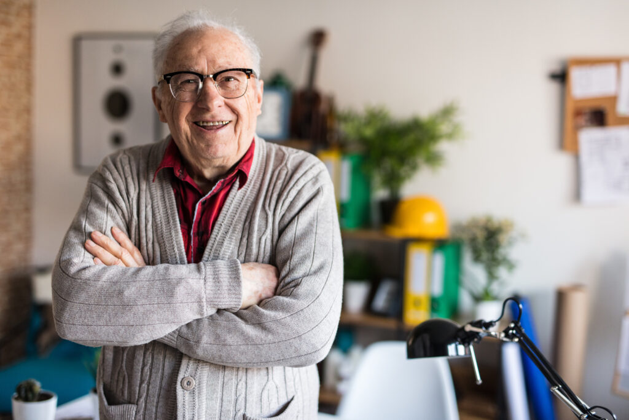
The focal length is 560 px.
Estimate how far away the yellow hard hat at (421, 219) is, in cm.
299.0
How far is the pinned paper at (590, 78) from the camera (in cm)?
293.2
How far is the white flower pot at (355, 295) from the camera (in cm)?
318.2
